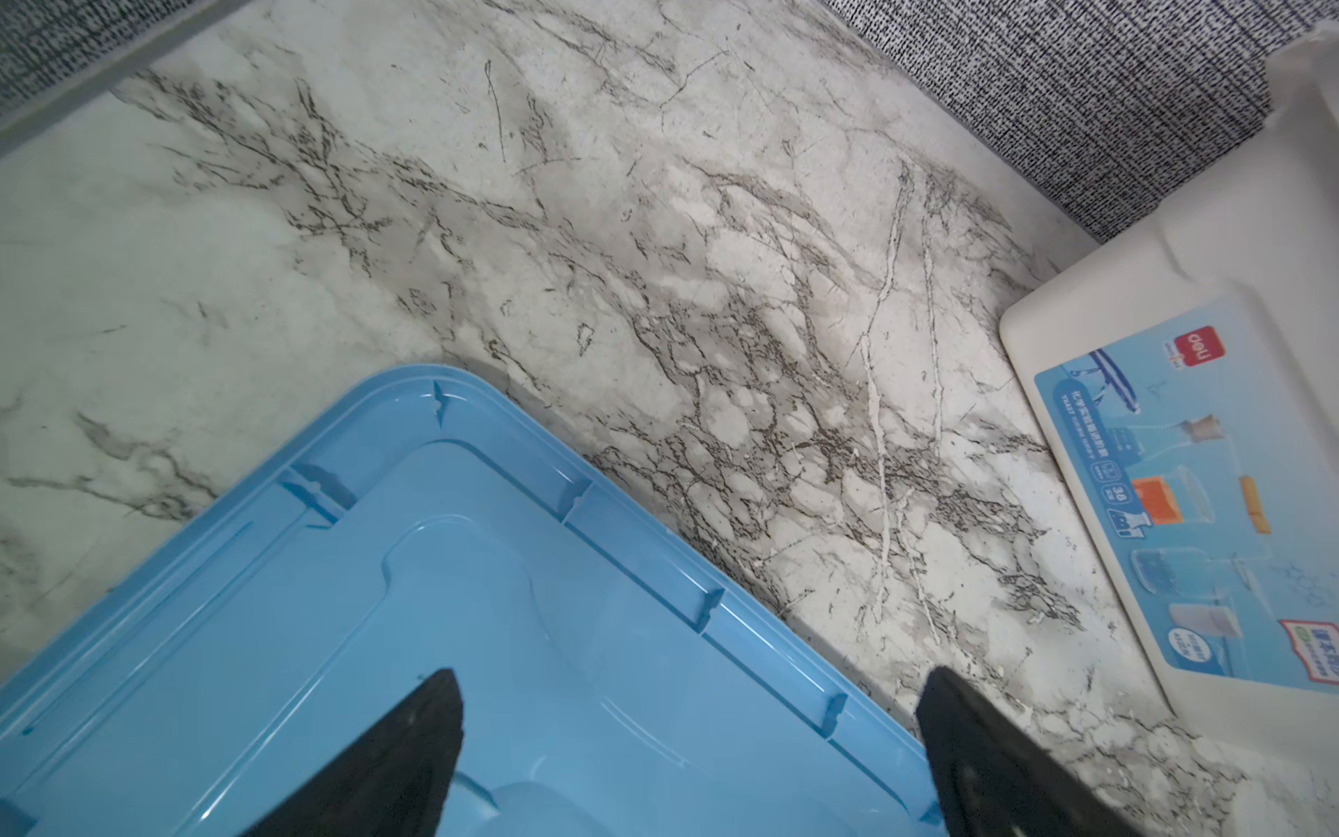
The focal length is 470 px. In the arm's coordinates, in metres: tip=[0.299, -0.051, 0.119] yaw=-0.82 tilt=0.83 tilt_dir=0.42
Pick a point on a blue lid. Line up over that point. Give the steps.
Blue lid: at (425, 542)
Going straight down, the gripper lands at: (595, 643)
Error right in the picture ≈ -0.068 m
Error up in the picture ≈ 0.036 m
Picture right, in the arm's axes = (cos(yaw), sin(yaw)) = (cos(-0.82), sin(-0.82)) = (0.682, -0.731)
Picture up, in the arm's axes = (-sin(yaw), cos(yaw)) = (0.731, 0.682)
Move = error right × picture right + error up × picture up = -0.068 × (0.682, -0.731) + 0.036 × (0.731, 0.682) = (-0.020, 0.074) m
Goal = tip + move = (0.299, -0.051) + (-0.020, 0.074) = (0.279, 0.023) m
Distance to move = √((-0.020)² + 0.074²) = 0.077 m
Lined up before the move (within 0.02 m)? 0.077 ≥ 0.02, so no
